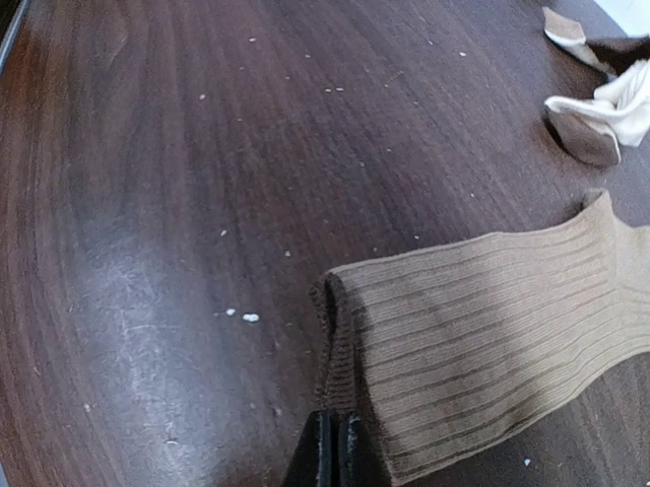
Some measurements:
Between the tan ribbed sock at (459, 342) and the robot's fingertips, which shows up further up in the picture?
The tan ribbed sock at (459, 342).
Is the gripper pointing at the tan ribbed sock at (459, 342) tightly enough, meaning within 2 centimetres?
No.
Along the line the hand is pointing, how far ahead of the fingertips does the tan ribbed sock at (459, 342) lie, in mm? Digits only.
29
